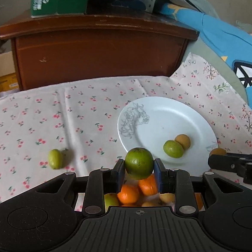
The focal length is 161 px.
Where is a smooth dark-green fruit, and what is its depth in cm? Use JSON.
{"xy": [138, 163], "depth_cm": 14.1}
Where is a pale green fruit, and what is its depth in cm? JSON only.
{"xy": [55, 158], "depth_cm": 21.0}
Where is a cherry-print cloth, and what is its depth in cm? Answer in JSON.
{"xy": [22, 126], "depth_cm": 24.8}
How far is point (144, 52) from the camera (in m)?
0.394
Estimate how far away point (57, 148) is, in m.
0.241
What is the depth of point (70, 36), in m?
0.280
